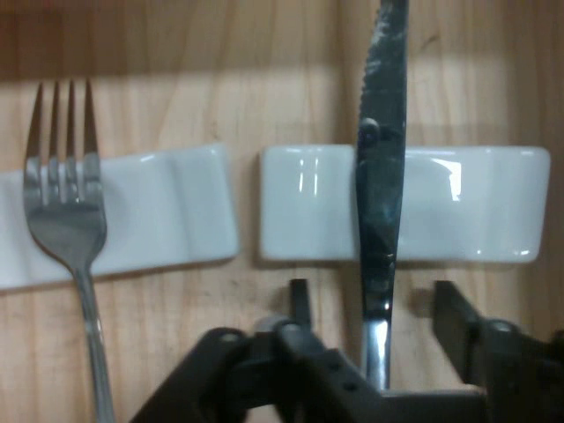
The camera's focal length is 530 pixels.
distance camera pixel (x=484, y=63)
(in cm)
21.8 cm.
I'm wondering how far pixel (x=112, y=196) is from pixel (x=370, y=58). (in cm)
11.0 cm.
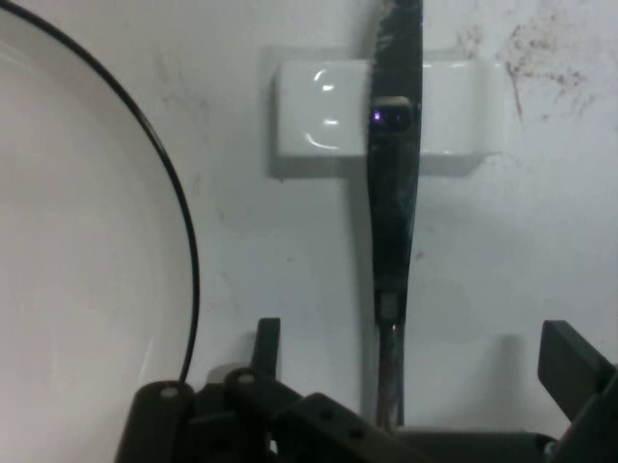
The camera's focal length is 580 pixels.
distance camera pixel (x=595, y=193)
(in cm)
19.7 cm.
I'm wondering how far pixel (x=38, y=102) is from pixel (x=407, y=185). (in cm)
12.1 cm.
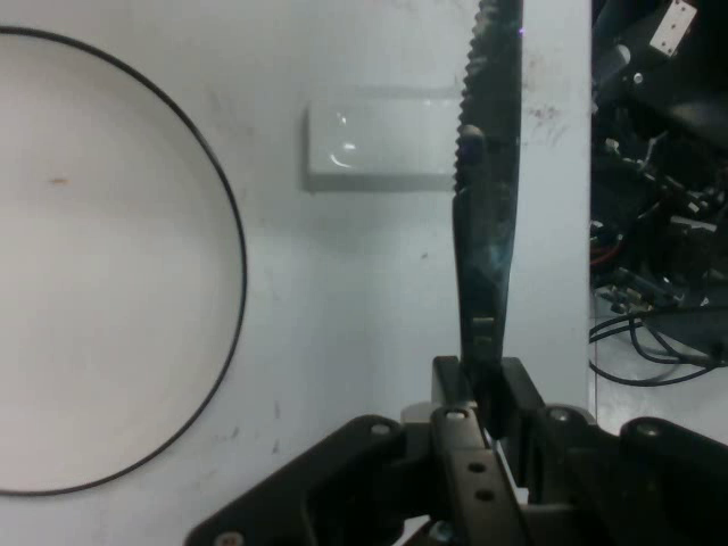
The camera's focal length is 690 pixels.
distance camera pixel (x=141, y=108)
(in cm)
27.4 cm.
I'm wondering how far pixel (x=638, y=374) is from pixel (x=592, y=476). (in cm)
88.0 cm.
